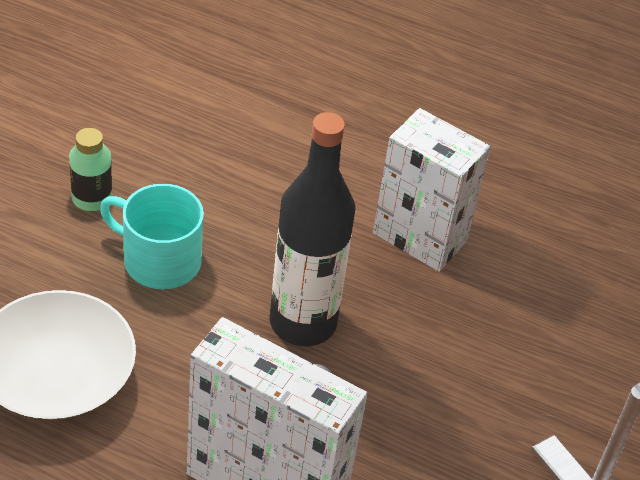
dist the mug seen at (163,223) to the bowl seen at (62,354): 0.21 meters
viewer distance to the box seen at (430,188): 1.53 meters
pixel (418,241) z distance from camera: 1.60 meters
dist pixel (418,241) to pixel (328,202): 0.26 meters
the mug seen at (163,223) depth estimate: 1.60 meters
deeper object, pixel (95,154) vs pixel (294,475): pixel (95,154)
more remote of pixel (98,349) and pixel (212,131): pixel (212,131)
